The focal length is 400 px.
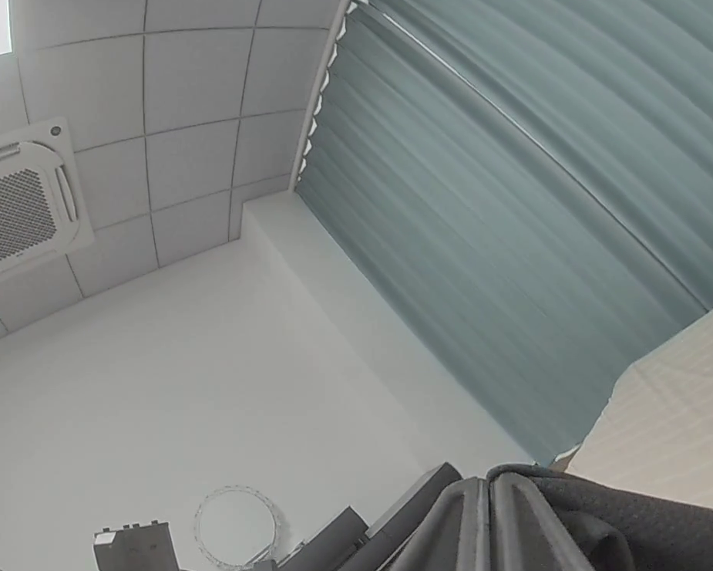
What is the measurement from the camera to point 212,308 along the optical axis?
304.8 centimetres

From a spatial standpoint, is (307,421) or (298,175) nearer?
(307,421)

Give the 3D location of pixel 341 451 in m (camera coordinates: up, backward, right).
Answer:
(-1.094, -2.608, -0.137)

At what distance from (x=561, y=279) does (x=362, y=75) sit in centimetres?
171.2

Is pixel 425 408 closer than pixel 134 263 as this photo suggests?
Yes

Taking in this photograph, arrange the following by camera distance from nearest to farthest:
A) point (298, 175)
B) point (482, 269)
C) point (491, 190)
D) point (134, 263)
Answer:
1. point (491, 190)
2. point (482, 269)
3. point (134, 263)
4. point (298, 175)

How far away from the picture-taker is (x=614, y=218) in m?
1.46

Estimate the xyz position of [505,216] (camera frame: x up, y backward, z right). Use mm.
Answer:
(356, -1922, 748)

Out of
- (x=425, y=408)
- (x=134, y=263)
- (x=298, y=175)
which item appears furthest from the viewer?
(x=298, y=175)

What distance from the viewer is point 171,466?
236.1 centimetres

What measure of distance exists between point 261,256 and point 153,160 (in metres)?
1.14

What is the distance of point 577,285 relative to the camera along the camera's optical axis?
1.74 meters

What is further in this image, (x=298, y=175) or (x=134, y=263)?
(x=298, y=175)

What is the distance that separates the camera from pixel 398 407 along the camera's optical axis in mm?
2529

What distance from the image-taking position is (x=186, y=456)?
241.5cm

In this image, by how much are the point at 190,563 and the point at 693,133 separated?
325.1 centimetres

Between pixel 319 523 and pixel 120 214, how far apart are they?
89.09 inches

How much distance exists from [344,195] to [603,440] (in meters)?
2.35

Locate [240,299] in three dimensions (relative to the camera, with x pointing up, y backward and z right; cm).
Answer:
(-10.9, -313.6, -88.8)

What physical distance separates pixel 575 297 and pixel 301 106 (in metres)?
2.22

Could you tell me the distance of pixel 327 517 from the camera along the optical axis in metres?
2.35

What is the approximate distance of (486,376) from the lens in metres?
2.49

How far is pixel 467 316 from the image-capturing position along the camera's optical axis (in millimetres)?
2415
